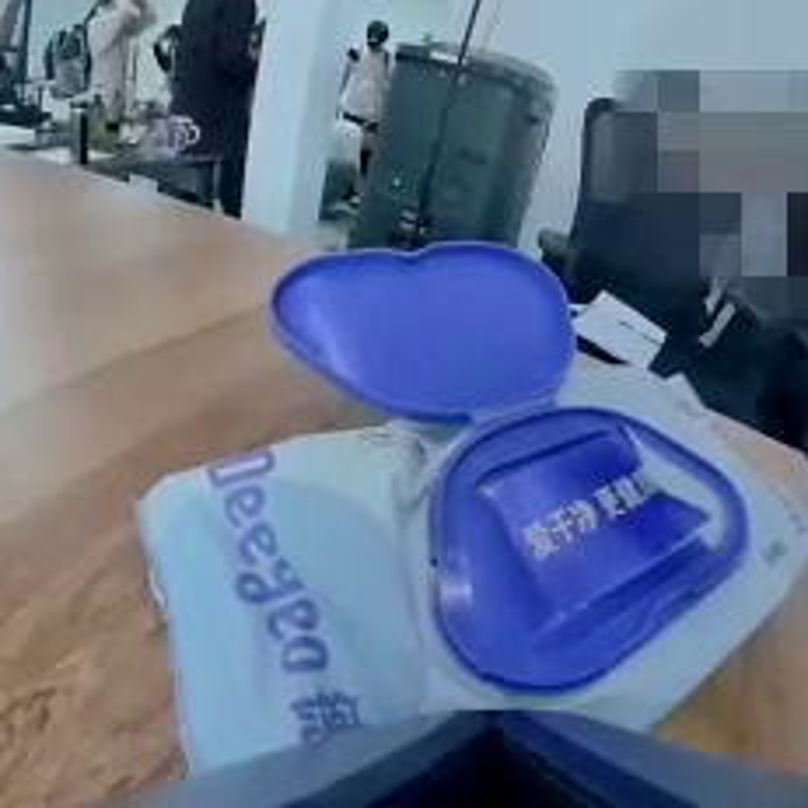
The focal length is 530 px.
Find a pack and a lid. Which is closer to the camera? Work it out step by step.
Pack: pixel (274, 620), depth ≈ 10.9 cm
Lid: pixel (421, 320), depth ≈ 18.8 cm
Depths: 10.9 < 18.8
Answer: pack
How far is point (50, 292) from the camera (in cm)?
21.7
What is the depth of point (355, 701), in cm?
10.0
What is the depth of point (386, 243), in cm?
196.0
